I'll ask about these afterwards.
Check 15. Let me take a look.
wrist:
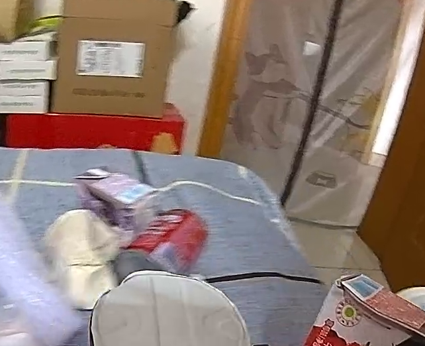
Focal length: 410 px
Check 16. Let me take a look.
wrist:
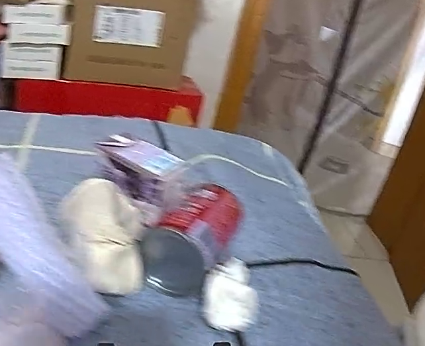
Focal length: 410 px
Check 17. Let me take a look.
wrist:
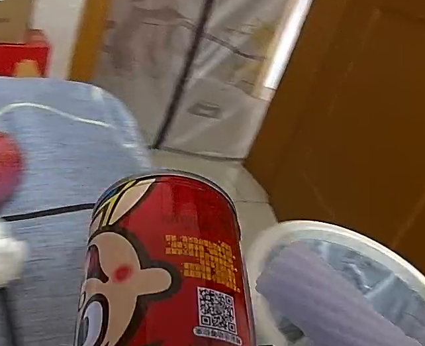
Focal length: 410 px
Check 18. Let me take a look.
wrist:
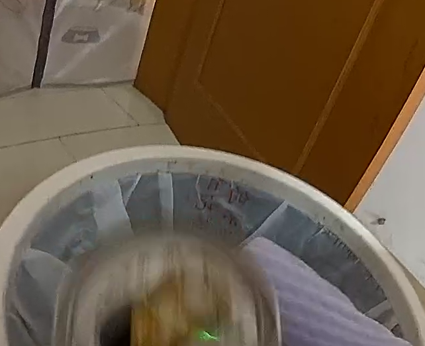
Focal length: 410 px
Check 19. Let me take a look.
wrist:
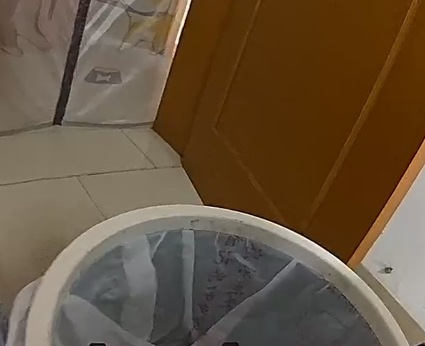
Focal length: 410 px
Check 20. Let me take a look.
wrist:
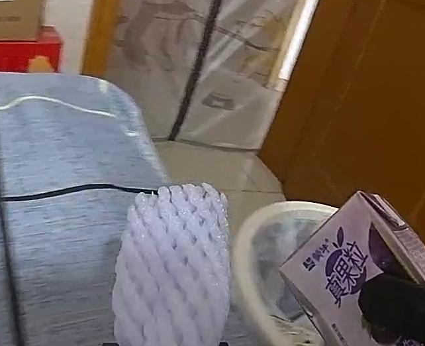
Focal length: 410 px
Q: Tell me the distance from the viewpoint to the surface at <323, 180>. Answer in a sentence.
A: The surface at <323, 180> appears at a camera distance of 1.29 m.
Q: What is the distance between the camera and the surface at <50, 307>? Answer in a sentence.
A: The distance between the lens and the surface at <50, 307> is 0.21 m.
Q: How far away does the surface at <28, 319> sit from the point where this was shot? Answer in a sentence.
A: The z-distance from the camera to the surface at <28, 319> is 0.20 m.
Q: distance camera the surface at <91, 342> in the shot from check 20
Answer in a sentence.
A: From where the picture was taken, the surface at <91, 342> in the shot from check 20 is about 0.20 m away.
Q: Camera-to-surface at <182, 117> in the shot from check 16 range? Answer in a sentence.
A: In camera coordinates, the surface at <182, 117> in the shot from check 16 has a depth of 0.89 m.
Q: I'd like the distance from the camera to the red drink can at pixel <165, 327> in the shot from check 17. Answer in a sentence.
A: From where the picture was taken, the red drink can at pixel <165, 327> in the shot from check 17 is about 0.08 m away.
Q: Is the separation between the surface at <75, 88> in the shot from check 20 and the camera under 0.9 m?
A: yes
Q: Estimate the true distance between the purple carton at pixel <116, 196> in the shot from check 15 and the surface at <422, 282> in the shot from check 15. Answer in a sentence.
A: The vector from the purple carton at pixel <116, 196> in the shot from check 15 to the surface at <422, 282> in the shot from check 15 has a length of 1.16 m.
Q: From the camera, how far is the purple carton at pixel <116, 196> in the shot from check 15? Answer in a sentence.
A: In camera coordinates, the purple carton at pixel <116, 196> in the shot from check 15 has a depth of 0.34 m.
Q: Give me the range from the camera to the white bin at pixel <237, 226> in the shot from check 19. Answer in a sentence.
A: The estimated depth of the white bin at pixel <237, 226> in the shot from check 19 from the camera is 0.31 m.
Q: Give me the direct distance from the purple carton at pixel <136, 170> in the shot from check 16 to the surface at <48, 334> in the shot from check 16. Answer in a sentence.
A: The estimated distance from the surface at <48, 334> in the shot from check 16 to the purple carton at pixel <136, 170> in the shot from check 16 is 0.14 m.
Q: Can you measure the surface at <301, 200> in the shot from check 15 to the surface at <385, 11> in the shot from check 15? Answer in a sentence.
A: Between the surface at <301, 200> in the shot from check 15 and the surface at <385, 11> in the shot from check 15, the distance is 0.83 m.
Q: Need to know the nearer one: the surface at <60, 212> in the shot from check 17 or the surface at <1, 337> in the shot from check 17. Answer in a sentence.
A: Between the surface at <60, 212> in the shot from check 17 and the surface at <1, 337> in the shot from check 17, the one that comes first in depth is the surface at <1, 337> in the shot from check 17.
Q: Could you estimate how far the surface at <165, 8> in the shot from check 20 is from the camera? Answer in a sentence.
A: The image puts the surface at <165, 8> in the shot from check 20 at a depth of 1.28 m.
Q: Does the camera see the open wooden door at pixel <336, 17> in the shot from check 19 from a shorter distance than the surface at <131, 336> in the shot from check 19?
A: no
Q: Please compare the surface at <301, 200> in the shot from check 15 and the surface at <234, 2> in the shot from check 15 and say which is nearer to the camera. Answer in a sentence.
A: Of the surface at <301, 200> in the shot from check 15 and the surface at <234, 2> in the shot from check 15, the lower depth value goes to the surface at <234, 2> in the shot from check 15.
